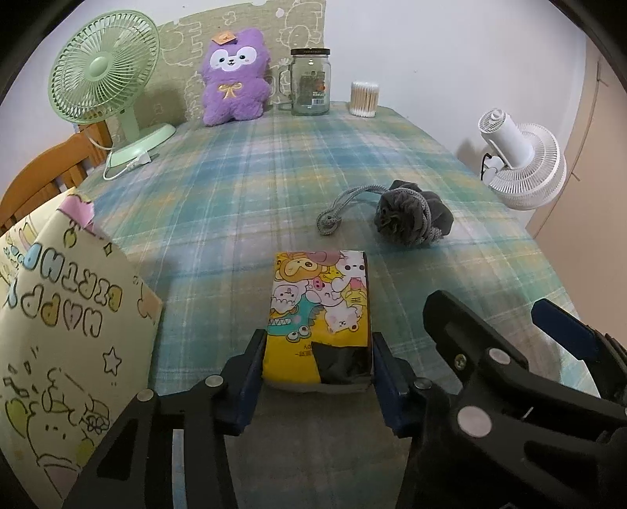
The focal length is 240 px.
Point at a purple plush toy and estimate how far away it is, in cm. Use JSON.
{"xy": [235, 82], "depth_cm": 31.8}
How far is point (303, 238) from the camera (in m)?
0.18
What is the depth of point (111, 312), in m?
0.08
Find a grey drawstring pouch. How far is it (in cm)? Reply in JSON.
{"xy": [412, 215], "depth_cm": 14.4}
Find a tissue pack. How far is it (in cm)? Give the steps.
Location: (318, 309)
Endpoints: (268, 322), (369, 321)
Apparent size = √((369 − 268)² + (322 − 321)²) = 101 px
Actual size ≈ 4.6 cm
Depth = focal length × actual size / apparent size = 240 × 4.6 / 101 = 10.9 cm
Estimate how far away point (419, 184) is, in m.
0.23
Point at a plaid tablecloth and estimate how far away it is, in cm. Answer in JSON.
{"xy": [243, 188], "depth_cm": 22.0}
